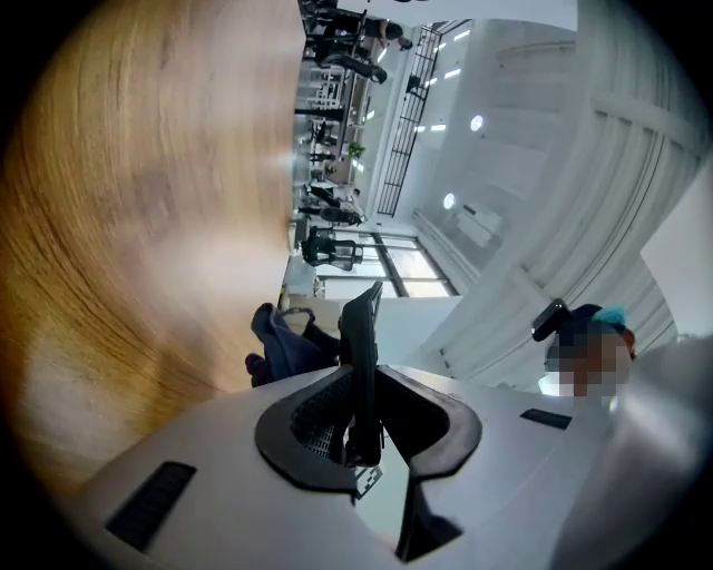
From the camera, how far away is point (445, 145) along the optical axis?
4.827 meters

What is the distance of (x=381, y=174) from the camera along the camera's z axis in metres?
5.599

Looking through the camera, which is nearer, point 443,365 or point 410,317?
point 443,365

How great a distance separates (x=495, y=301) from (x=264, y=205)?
2.305 m

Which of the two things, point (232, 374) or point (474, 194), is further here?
point (474, 194)

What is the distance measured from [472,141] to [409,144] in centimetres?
220.8

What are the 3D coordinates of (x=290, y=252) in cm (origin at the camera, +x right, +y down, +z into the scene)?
(-36.3, -15.9, 81.6)

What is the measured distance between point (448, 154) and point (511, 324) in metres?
6.375

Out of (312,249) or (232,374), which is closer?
(232,374)

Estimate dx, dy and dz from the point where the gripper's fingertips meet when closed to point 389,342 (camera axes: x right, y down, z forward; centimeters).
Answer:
(48.4, 99.0, 274.2)

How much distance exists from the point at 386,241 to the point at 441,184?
3.209 m

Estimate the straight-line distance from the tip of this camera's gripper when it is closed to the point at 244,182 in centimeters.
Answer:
38.6

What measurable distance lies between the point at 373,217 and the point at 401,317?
183.32 inches

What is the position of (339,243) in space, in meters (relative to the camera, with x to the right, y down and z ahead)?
(-0.299, -0.542, 2.239)

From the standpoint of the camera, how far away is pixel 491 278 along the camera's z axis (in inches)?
64.03

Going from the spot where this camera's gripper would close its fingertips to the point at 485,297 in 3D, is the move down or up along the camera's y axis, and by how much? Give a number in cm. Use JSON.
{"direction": "down", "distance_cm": 12.5}

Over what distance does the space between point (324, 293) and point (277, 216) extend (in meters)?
3.322

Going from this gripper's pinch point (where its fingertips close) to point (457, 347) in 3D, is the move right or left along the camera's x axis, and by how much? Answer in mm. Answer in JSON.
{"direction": "right", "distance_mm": 1506}

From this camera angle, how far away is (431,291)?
452.8 cm

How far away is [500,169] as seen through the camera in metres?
3.418

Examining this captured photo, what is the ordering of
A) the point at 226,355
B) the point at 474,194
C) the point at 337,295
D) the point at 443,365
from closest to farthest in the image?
the point at 226,355, the point at 443,365, the point at 337,295, the point at 474,194

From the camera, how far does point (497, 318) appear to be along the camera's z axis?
170.6 centimetres

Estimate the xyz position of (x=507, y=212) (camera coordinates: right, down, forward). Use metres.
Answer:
(3.943, -1.925, 3.518)

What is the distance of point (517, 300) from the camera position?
57.21 inches

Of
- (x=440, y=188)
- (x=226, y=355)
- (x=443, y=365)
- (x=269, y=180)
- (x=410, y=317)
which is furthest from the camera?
(x=440, y=188)

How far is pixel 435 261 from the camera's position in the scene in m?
5.676

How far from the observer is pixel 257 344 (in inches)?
15.06
